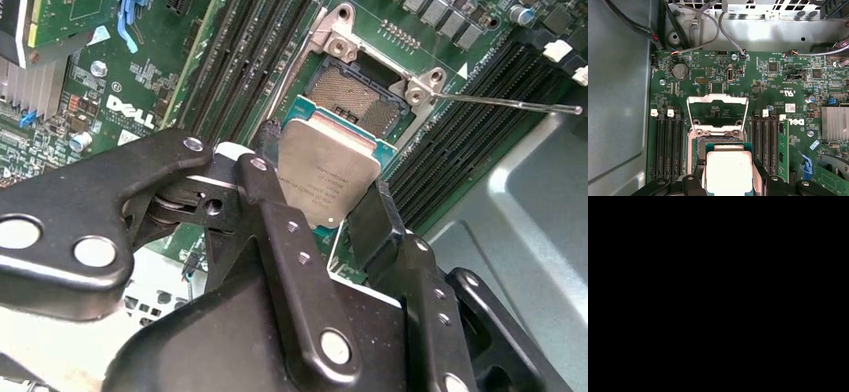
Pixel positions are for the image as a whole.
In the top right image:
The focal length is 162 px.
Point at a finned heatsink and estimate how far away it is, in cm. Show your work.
Position in the image: (835, 123)
Edges: (835, 107), (835, 140)
Size in the image = 140 - 107 = 33 px
Real size ≈ 4.1 cm
Depth = focal length · real size / size in the image = 162 · 4.1 / 33 = 20.1 cm
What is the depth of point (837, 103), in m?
0.211
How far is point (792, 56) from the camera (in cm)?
21.6
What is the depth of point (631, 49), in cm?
17.1
